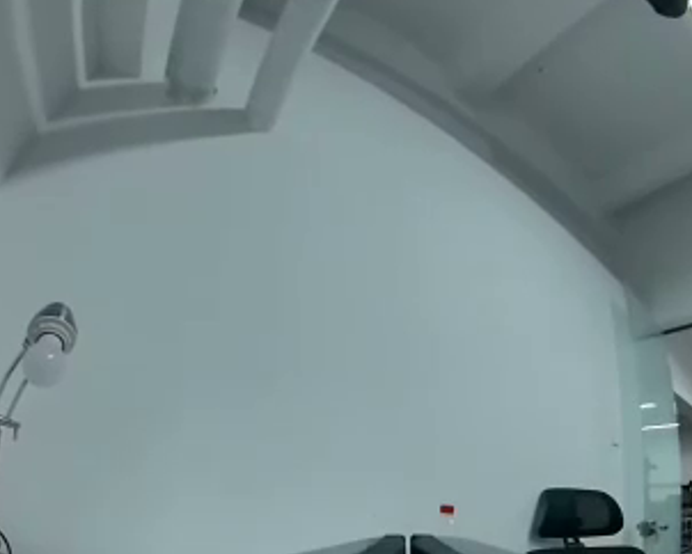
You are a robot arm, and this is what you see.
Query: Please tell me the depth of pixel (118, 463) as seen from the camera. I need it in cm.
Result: approx. 52.0 cm
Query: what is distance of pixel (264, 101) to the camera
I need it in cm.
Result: approx. 93.7 cm
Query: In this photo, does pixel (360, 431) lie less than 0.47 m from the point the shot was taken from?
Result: no
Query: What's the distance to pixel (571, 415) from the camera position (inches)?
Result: approx. 43.9 in
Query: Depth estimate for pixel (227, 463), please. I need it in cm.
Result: approx. 59.6 cm
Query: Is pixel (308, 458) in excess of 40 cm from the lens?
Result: yes
